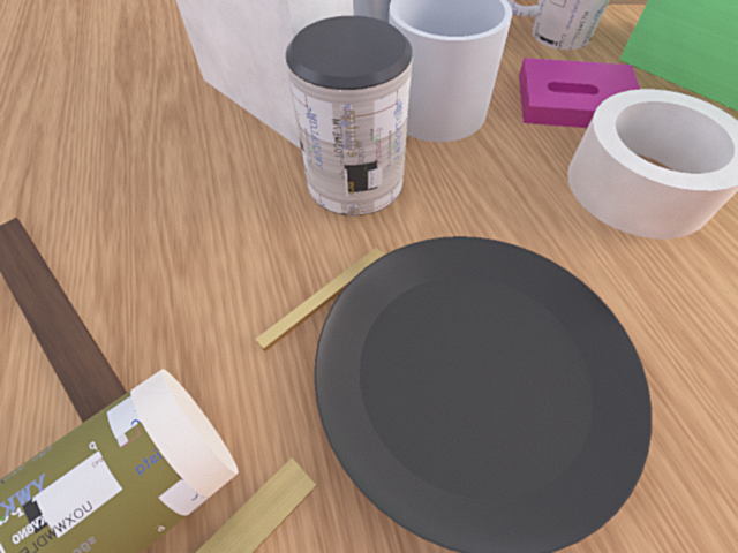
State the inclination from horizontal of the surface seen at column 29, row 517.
8°
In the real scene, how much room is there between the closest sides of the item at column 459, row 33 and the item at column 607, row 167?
8.0 centimetres
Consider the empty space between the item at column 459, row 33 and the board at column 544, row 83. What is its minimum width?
3.2 centimetres
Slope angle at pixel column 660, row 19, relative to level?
90°
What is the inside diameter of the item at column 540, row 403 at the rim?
17.9 centimetres
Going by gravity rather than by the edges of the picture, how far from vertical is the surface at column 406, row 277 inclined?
65°
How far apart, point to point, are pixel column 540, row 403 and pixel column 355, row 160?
18.0 centimetres
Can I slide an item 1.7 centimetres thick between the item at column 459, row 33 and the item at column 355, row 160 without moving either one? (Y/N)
Y
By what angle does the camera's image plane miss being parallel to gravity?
56°
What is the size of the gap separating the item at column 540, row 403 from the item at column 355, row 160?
4.5 centimetres
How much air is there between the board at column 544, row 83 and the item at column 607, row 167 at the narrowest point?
1.4 centimetres
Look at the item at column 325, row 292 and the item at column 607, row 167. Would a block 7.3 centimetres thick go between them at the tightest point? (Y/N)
Y
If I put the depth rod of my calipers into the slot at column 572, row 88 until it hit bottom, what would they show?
0.8 centimetres
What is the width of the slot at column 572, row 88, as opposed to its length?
1.6 centimetres
